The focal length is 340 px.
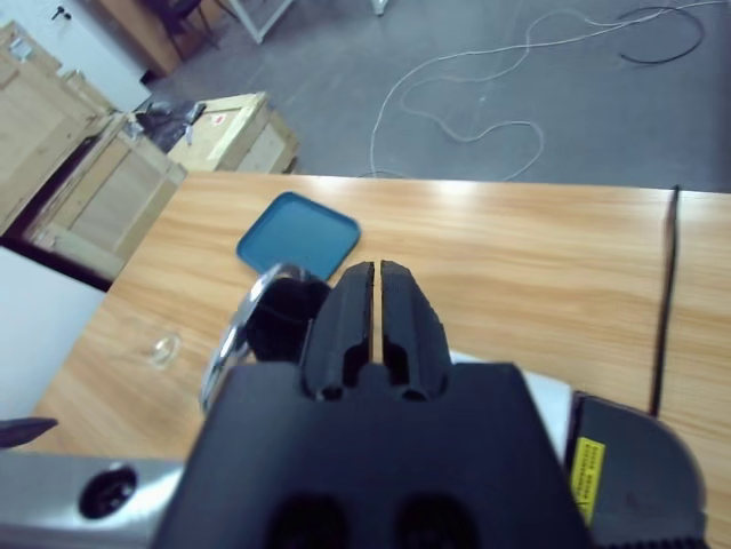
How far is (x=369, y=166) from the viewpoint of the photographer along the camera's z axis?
1815 millimetres

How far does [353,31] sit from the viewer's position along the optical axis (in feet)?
8.474

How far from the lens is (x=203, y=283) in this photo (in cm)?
66.9

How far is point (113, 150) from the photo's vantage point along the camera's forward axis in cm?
95.5

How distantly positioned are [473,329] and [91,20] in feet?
14.193

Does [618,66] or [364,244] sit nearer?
[364,244]

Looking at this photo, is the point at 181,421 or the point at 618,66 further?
the point at 618,66

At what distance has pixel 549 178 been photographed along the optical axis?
1.364 m

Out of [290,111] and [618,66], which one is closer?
[618,66]

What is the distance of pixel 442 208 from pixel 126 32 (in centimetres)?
414.3

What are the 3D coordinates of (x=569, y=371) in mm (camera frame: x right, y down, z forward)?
(212, 89, 368)

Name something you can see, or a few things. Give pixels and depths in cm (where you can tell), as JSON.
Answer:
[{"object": "glass", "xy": [163, 347]}, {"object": "tray", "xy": [300, 237], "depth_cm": 62.0}]

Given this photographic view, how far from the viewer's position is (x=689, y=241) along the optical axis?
1.240 feet

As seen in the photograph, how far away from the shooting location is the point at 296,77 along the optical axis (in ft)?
8.499

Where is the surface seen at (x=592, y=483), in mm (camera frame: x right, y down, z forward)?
(124, 110, 191)

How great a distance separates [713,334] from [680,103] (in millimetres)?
1498

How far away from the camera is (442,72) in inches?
76.18

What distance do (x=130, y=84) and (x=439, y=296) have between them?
4.228 m
